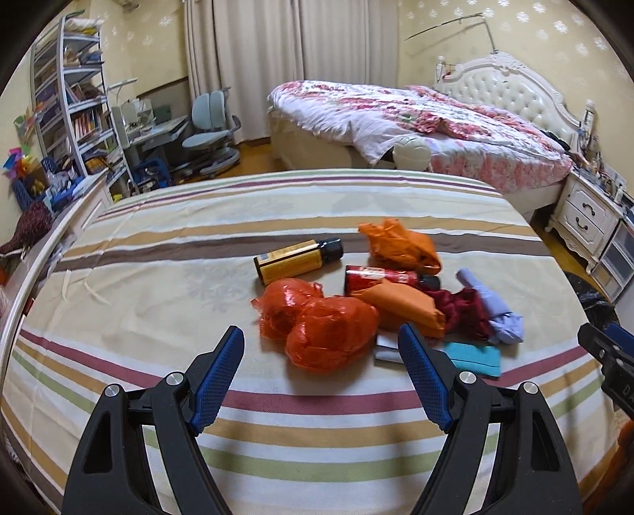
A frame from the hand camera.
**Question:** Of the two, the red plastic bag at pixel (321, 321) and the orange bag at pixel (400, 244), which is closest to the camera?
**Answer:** red plastic bag

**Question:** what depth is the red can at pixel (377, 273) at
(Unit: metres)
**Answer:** 0.163

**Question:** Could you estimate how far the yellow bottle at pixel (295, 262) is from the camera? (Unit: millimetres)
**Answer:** 185

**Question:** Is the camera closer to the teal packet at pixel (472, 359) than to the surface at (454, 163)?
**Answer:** yes

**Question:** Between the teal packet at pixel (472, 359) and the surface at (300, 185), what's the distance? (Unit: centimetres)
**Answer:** 28.4

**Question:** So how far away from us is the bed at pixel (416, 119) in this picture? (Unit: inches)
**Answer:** 22.7

